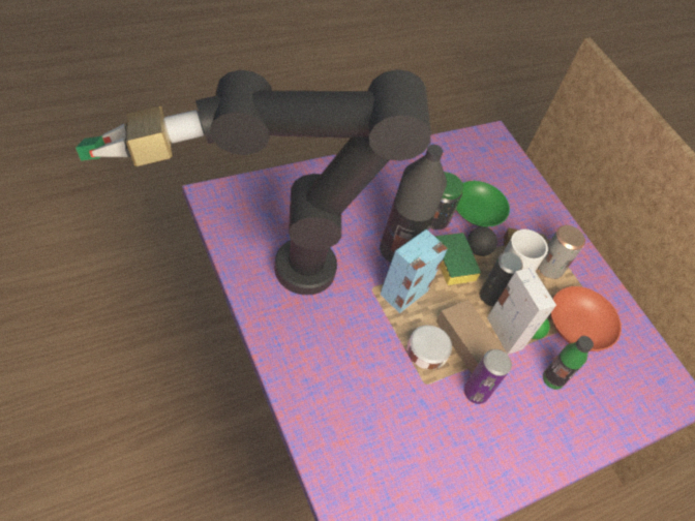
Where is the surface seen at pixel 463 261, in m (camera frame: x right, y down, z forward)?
(0.252, 0.001, 1.468)

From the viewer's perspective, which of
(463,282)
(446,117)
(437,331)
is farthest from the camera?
(446,117)

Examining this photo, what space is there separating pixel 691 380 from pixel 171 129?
3.807 ft

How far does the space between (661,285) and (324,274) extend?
87.6 cm

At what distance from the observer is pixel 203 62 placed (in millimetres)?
2785

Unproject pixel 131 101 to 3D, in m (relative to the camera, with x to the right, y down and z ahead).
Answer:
(-0.798, -0.590, 2.594)

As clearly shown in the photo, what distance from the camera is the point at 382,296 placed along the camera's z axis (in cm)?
142.1

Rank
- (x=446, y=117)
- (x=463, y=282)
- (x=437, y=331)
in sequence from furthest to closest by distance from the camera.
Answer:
(x=446, y=117) > (x=463, y=282) > (x=437, y=331)

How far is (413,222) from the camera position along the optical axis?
1.357 metres

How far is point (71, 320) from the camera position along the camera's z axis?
2041 mm

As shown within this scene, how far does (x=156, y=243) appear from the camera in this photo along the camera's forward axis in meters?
2.244

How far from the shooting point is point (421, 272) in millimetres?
1308

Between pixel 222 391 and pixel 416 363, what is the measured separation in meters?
0.833

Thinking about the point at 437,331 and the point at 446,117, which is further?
the point at 446,117

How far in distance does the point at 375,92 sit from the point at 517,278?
0.465 meters

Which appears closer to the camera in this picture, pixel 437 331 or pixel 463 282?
pixel 437 331

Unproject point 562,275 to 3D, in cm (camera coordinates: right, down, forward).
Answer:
(48.5, 3.4, 151.8)

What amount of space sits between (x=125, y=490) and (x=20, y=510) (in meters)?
0.242

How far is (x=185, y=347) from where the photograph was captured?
6.710ft

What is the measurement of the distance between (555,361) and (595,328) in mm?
200

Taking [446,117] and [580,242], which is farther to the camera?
[446,117]

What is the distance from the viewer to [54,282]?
2.105 m

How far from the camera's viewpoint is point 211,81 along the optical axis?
107.46 inches
